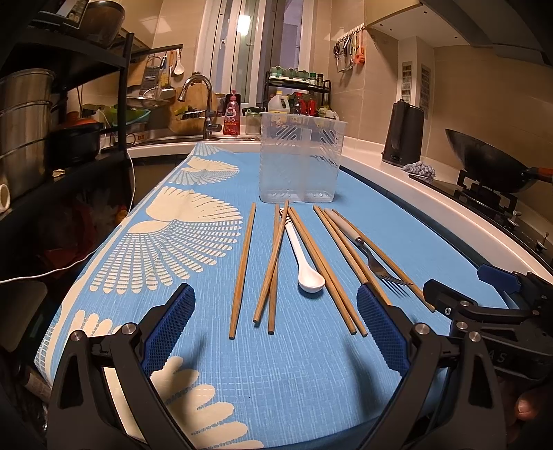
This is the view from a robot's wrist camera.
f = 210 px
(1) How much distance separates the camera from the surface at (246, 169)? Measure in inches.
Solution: 21.7 in
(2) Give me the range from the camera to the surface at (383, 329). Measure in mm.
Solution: 78 mm
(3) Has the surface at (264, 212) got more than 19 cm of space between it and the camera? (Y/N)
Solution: Y
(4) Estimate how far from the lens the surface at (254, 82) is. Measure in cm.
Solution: 121.0 cm
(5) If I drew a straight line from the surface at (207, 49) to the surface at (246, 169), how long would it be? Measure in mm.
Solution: 1246 mm
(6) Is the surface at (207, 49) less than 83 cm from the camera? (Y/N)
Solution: N
